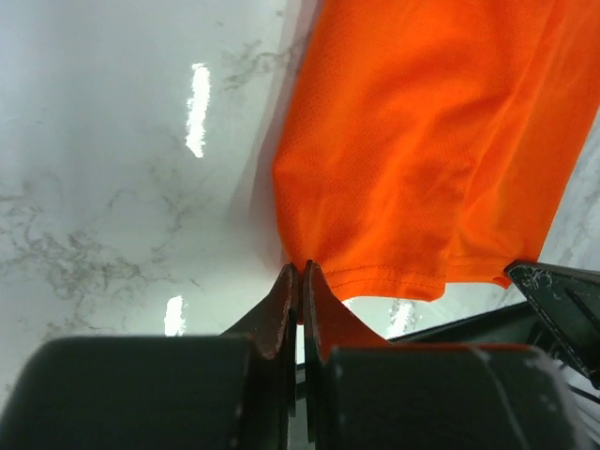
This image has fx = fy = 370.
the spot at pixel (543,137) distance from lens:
0.223 meters
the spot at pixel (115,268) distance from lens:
0.127 meters
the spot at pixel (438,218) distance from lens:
0.185 meters
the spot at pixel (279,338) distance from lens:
0.076 meters
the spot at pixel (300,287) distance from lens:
0.120 meters
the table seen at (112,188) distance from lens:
0.115 meters
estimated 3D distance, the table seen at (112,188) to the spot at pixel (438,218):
0.146 meters
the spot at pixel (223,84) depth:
0.118 meters
